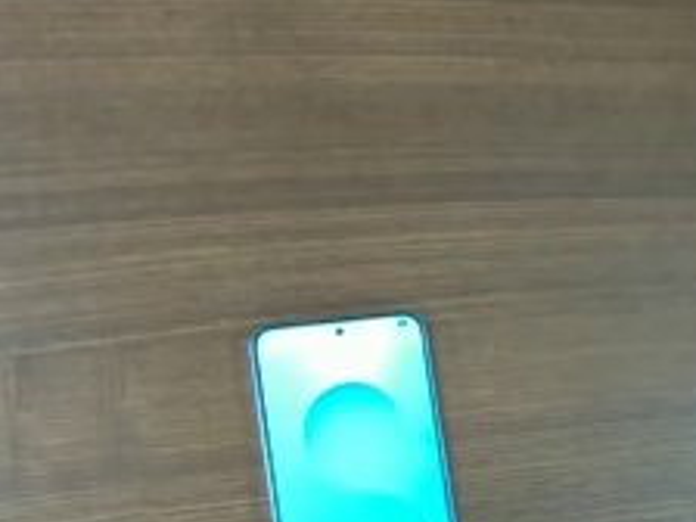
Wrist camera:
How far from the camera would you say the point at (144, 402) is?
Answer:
39.4 centimetres
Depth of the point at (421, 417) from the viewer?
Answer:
40.3 centimetres
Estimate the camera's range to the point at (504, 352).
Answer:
42.6 centimetres
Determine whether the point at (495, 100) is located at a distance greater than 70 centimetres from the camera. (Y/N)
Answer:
N
